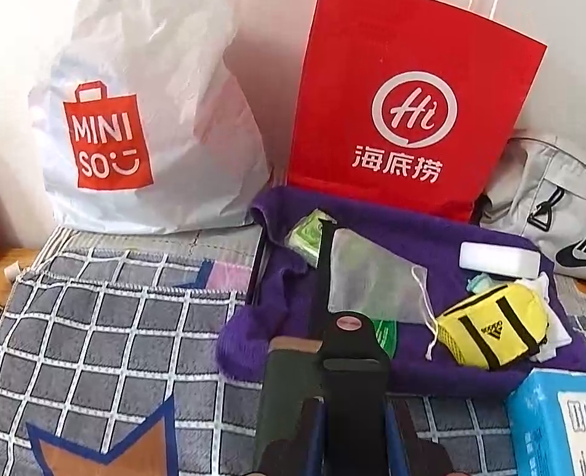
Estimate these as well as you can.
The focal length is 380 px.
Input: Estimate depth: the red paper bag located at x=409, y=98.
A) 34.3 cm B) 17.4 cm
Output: A
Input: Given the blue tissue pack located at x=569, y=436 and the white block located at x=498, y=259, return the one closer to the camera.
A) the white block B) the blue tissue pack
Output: B
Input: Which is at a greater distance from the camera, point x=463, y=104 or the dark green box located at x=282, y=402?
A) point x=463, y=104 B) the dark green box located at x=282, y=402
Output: A
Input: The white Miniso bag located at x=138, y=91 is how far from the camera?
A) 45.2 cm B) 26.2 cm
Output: B
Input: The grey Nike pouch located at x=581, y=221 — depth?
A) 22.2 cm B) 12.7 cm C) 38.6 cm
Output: C
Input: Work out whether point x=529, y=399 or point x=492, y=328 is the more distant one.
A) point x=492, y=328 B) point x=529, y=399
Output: A
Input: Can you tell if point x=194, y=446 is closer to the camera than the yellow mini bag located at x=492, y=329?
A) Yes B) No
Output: A
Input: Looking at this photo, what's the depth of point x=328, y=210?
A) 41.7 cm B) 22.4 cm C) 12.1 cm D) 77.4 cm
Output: A
